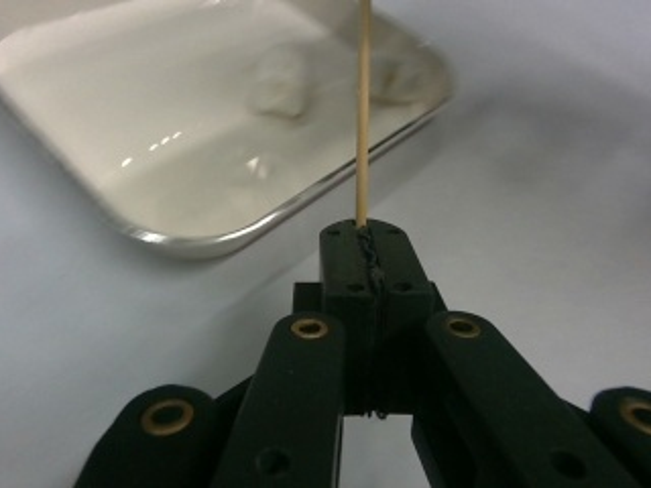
pixel x=267, y=59 range from camera ... 19.4 cm
sensor-to-pixel x=481, y=143 distance ... 19.1 cm
camera range to pixel x=387, y=149 ... 17.4 cm
closer to viewer pixel x=281, y=200 vs pixel x=615, y=110 ... pixel x=281, y=200
